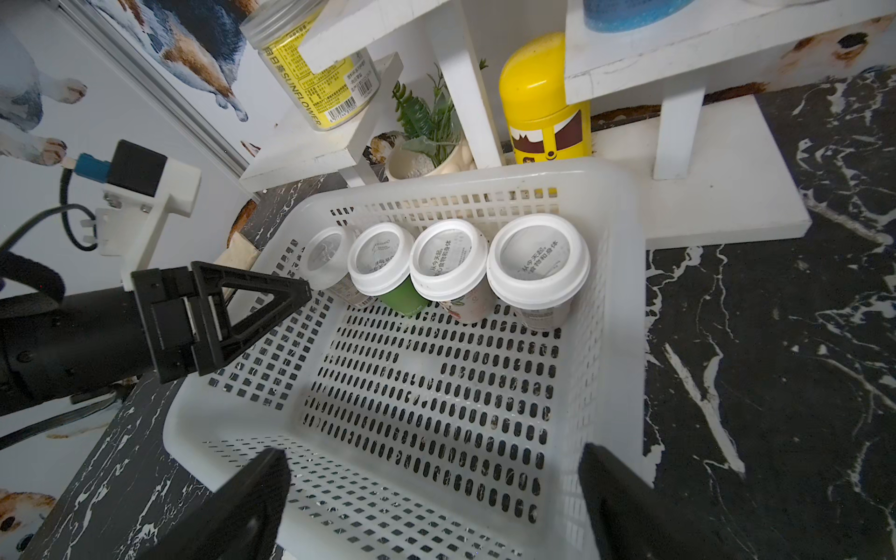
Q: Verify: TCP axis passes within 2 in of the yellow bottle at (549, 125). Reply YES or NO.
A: NO
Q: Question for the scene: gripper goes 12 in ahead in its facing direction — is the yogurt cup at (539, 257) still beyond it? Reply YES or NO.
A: NO
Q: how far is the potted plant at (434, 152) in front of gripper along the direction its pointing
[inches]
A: 11.4 in
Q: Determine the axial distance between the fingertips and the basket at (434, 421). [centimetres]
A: 13.3 cm
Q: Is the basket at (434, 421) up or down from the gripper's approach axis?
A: Down
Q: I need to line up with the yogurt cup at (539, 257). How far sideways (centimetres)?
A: Right: 7.7 cm
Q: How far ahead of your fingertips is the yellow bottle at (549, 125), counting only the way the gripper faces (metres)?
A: 0.236 m
